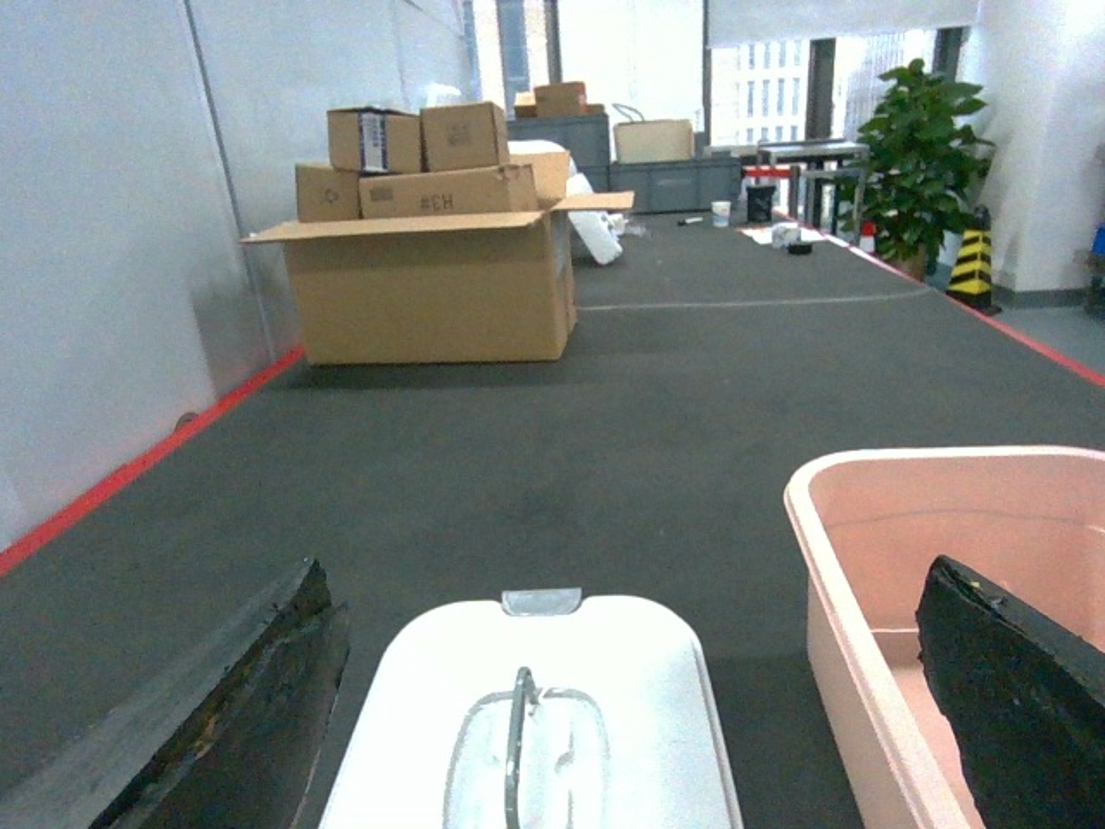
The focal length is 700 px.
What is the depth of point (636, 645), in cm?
51.2
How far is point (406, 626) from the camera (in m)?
0.57
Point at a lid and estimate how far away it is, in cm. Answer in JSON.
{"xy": [587, 691], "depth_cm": 47.5}
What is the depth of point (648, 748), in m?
0.43
